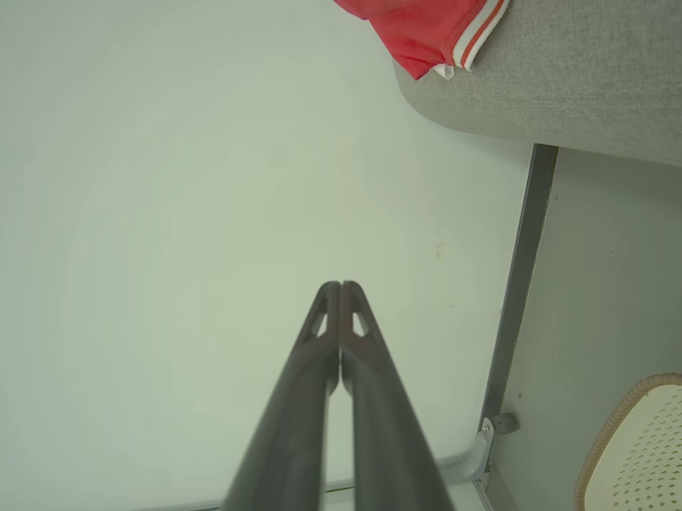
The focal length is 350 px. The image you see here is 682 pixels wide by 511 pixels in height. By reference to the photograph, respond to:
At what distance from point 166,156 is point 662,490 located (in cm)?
84.7

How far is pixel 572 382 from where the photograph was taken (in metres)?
0.612

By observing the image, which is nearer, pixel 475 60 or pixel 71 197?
pixel 475 60

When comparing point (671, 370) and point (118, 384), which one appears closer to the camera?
point (671, 370)

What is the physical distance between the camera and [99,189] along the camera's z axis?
552 mm

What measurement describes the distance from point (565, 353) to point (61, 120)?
0.911 metres

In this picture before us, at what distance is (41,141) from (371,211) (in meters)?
0.502

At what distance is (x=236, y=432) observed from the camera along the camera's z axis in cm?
79.5

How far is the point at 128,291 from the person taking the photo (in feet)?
2.042

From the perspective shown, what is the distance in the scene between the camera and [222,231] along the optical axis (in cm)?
60.6

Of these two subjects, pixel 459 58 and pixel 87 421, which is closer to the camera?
pixel 459 58

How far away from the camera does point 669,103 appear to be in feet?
0.457

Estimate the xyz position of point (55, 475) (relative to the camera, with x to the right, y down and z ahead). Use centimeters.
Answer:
(-65.3, 50.2, 75.6)

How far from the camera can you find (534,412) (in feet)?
2.385

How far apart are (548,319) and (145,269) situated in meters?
0.764

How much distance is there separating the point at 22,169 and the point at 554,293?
91.2cm

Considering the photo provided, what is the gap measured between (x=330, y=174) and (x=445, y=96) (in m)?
0.285

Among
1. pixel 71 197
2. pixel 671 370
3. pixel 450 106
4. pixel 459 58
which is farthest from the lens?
pixel 71 197

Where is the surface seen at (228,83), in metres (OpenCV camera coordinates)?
(-0.160, -0.246, 0.523)

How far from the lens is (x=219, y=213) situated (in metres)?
0.594

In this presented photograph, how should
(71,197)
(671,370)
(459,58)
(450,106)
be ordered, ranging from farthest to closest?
(71,197) > (671,370) > (450,106) > (459,58)

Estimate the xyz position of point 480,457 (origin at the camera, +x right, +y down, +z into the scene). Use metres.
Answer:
(0.360, 0.521, 0.846)

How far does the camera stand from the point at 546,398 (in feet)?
2.253
